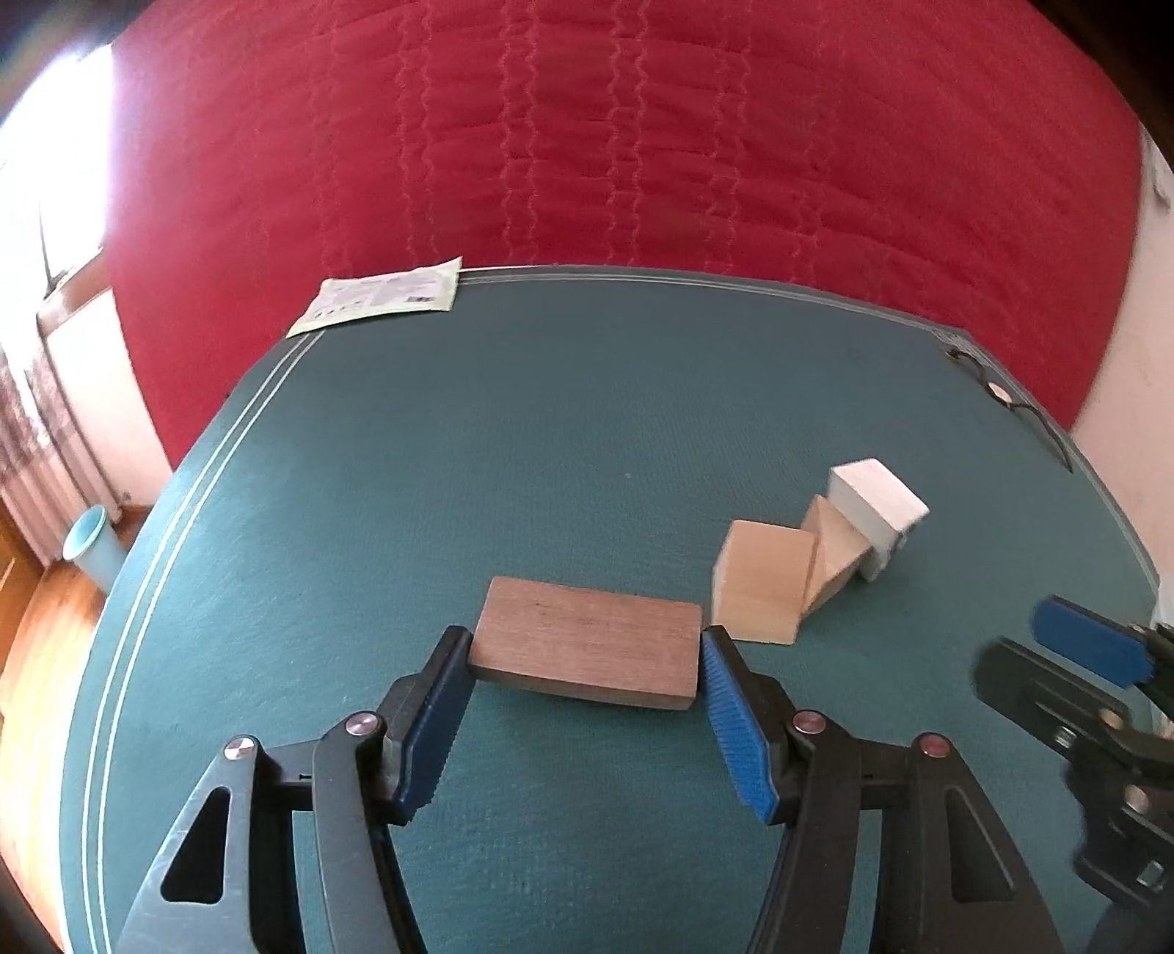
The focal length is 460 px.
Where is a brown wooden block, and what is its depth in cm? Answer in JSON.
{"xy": [544, 637], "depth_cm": 11.5}
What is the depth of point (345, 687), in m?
0.124
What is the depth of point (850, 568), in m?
0.133
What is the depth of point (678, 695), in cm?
10.6
